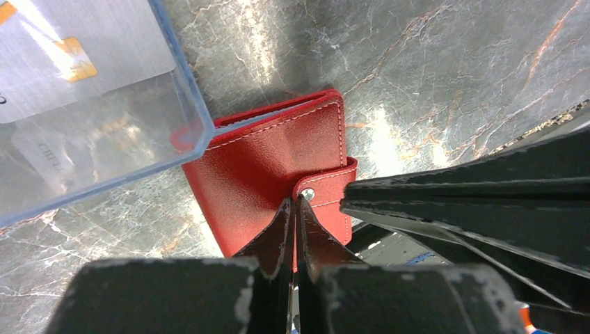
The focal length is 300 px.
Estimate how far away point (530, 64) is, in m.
0.19
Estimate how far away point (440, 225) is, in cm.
9.3
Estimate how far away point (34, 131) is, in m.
0.10
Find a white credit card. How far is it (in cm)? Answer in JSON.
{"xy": [83, 48], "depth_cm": 8.5}
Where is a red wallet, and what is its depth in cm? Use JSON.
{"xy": [275, 154], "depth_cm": 13.4}
